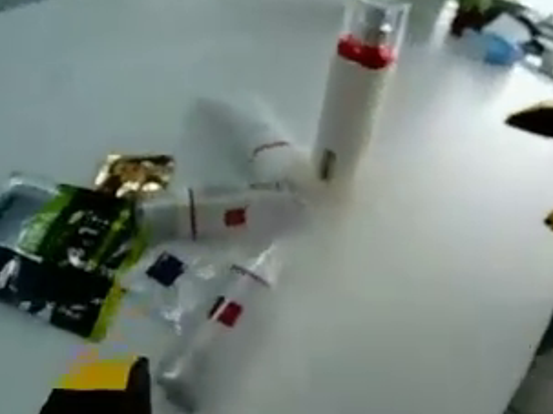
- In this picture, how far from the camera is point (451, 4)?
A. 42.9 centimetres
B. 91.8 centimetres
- B
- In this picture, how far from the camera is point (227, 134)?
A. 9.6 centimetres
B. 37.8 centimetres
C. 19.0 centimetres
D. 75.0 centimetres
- B
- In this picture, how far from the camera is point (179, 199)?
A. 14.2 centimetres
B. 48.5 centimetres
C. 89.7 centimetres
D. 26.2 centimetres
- D
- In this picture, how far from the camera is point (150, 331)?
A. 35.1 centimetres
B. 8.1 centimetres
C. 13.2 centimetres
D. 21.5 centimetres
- D
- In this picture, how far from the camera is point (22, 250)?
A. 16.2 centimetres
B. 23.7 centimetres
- B
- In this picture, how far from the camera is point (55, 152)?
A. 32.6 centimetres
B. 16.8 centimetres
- A
